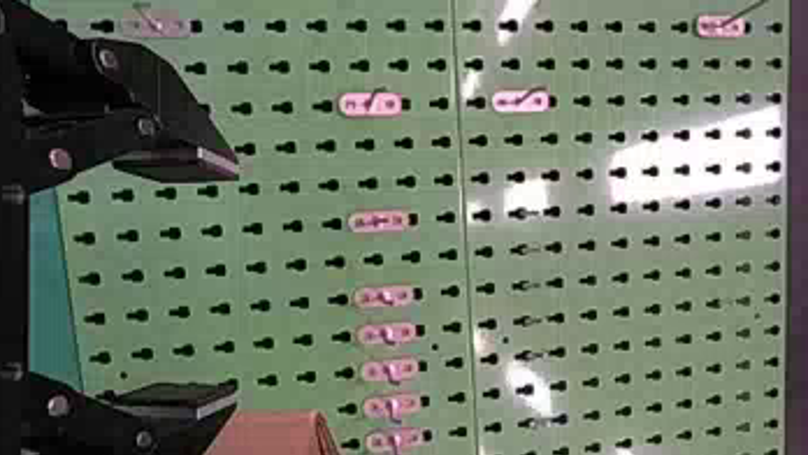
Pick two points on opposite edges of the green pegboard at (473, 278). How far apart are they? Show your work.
Physical span ~ 96.2 cm
Edges: (70, 278), (783, 278)
Span in the image = 783 - 70 = 713 px
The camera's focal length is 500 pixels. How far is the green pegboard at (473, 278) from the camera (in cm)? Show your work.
Depth = focal length * physical span / span in the image = 500 * 96.2 / 713 = 67.5 cm
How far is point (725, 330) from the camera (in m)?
0.73
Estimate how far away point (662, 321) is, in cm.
71.9
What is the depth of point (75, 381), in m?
0.61
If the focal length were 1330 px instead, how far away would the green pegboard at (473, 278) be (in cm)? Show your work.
Depth = focal length * physical span / span in the image = 1330 * 96.2 / 713 = 179.4 cm
